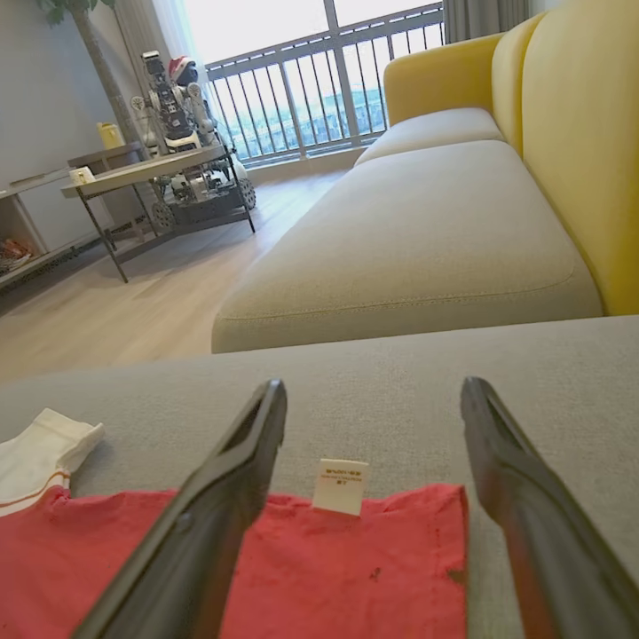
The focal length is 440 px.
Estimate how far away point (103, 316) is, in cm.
174.1
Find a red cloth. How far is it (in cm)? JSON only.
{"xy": [348, 569], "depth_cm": 21.1}
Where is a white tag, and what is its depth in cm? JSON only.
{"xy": [341, 485], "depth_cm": 25.7}
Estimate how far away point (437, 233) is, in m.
0.701
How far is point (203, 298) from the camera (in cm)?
166.5
